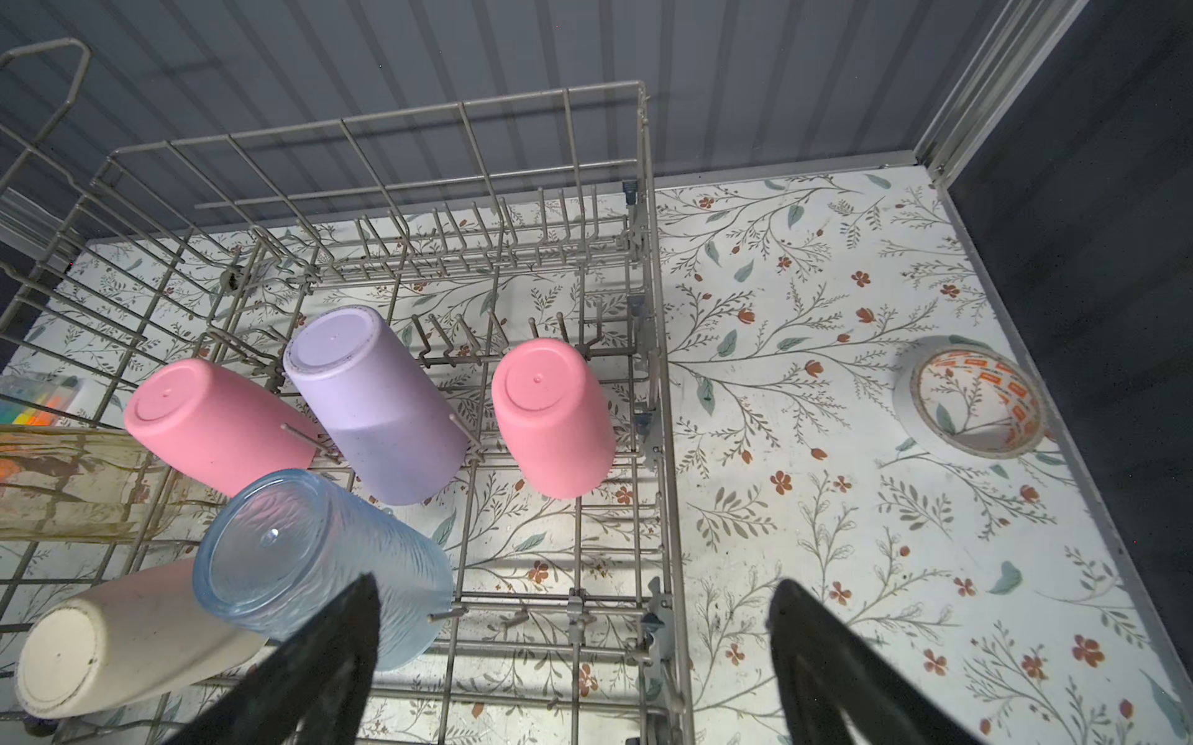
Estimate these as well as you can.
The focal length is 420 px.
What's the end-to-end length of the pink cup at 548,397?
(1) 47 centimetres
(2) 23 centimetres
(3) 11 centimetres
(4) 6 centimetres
3
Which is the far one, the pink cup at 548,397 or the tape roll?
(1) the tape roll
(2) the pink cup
1
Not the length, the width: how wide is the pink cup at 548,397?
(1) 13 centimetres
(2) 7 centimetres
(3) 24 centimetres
2
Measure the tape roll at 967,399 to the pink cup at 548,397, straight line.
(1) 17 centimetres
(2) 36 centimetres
2
